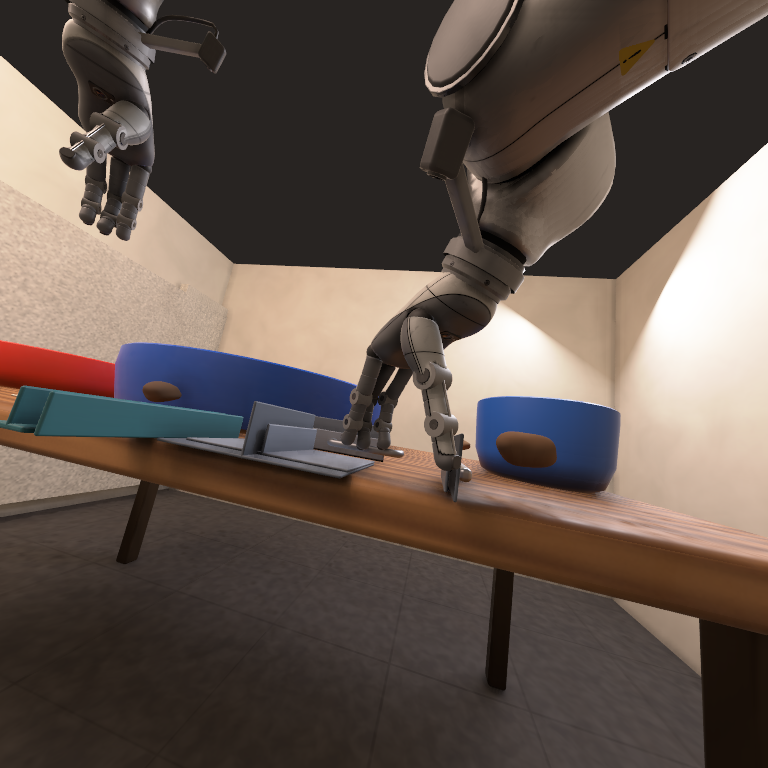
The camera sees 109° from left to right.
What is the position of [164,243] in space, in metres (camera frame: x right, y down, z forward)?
(-1.690, -1.082, 2.105)

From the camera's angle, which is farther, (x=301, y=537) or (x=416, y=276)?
(x=416, y=276)

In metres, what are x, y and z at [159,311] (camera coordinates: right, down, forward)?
(-1.671, -0.540, 2.036)

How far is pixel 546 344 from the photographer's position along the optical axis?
2.081m

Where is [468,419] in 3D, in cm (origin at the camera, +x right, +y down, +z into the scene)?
(63.9, 26.8, 206.8)

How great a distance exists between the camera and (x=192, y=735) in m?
0.646

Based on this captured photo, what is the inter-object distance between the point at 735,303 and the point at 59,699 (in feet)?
8.640

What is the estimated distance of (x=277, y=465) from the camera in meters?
0.250

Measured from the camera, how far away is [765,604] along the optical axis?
18.8 centimetres

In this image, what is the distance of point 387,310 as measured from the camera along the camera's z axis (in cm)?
237.3

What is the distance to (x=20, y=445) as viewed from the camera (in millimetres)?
335

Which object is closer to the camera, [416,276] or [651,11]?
[651,11]

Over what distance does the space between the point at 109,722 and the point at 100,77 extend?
1225 millimetres

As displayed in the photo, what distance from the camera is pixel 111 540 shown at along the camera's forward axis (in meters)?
1.419

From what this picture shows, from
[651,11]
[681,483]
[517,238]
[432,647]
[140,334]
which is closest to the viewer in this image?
[651,11]

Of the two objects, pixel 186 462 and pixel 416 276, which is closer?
pixel 186 462

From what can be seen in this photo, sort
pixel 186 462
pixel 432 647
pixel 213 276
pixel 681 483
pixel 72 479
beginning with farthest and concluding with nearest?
pixel 213 276 → pixel 72 479 → pixel 681 483 → pixel 432 647 → pixel 186 462

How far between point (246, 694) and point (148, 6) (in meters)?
1.338

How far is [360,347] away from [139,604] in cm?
188.5

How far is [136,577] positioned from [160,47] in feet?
5.525

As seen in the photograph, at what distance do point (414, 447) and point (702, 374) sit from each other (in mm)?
1596

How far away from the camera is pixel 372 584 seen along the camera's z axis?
1414 millimetres

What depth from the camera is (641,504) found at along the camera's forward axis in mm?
451
